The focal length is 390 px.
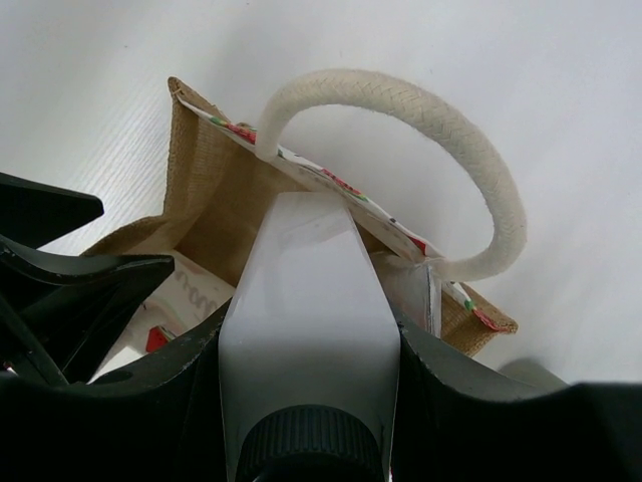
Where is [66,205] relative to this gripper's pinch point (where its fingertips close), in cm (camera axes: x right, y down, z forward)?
(-13.8, -4.2, 6.7)

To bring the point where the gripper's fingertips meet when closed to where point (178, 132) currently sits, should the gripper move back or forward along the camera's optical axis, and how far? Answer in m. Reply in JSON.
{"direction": "forward", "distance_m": 0.045}

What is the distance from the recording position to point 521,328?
360 millimetres

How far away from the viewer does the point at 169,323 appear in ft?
0.814

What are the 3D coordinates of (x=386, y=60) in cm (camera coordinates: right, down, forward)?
(5.6, -15.7, 33.5)

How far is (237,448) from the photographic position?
0.099 m

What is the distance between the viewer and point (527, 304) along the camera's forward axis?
1.174ft

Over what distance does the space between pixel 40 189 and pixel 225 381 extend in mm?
172

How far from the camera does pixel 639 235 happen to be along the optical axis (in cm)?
35.3

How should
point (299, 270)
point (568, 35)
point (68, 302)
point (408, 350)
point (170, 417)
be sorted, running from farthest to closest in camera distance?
point (568, 35)
point (68, 302)
point (299, 270)
point (408, 350)
point (170, 417)

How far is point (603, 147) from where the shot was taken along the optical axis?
34.4 cm

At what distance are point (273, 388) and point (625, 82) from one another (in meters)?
0.410

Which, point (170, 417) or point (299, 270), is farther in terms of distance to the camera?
point (299, 270)

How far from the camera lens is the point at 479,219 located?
1.148 feet

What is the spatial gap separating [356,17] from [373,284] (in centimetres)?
29.7

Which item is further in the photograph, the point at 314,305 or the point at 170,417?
the point at 314,305

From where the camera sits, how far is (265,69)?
334 millimetres

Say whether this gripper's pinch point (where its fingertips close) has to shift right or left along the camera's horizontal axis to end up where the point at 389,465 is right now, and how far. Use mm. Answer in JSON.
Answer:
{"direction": "right", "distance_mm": 22}

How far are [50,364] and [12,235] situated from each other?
0.095 meters

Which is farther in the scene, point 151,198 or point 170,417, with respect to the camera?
point 151,198

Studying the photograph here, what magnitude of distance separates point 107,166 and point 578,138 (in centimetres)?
41.4

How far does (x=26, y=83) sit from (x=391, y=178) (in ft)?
1.063

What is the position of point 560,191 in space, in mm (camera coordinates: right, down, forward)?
(214, -47, 348)

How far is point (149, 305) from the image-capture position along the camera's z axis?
24.2cm

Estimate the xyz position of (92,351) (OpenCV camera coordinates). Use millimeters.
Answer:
(-106, 50, 181)

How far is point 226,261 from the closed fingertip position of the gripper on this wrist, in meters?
0.216

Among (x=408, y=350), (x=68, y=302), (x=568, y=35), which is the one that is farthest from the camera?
(x=568, y=35)
